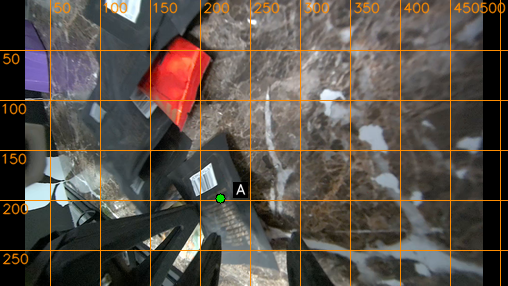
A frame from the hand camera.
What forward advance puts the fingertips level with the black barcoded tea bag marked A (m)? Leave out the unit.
0.027
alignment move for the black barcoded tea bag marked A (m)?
left: 0.023 / up: 0.003
